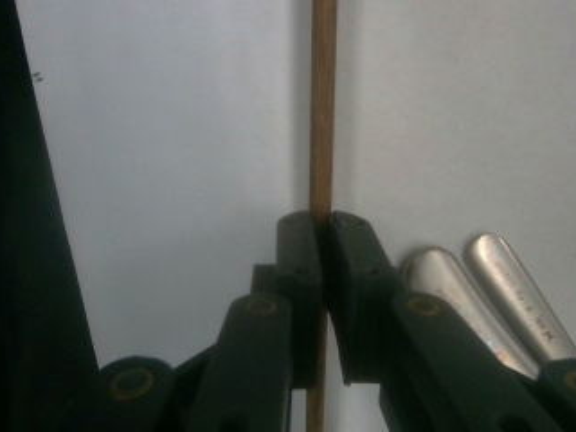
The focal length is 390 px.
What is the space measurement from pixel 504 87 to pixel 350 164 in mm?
52

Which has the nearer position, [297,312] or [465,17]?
[297,312]

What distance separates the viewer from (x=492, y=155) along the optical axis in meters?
0.120

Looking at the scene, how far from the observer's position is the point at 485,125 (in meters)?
0.119

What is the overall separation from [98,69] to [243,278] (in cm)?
7.7

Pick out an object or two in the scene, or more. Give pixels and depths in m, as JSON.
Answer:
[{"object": "stick", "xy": [323, 108], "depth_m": 0.104}]

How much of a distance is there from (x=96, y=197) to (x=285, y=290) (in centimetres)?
7.8

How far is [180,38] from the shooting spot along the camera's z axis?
0.116 metres

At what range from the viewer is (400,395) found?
0.064 meters

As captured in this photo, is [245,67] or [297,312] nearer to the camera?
[297,312]

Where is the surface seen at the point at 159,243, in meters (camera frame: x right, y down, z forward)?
(-0.040, 0.009, 0.121)

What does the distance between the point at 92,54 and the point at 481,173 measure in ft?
0.403

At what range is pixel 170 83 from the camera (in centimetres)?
11.7

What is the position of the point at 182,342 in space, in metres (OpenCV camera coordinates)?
(-0.033, 0.040, 0.124)

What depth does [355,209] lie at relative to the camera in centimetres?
12.1

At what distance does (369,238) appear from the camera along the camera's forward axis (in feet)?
0.277

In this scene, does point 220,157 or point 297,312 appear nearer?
point 297,312

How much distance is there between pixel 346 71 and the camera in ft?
0.383
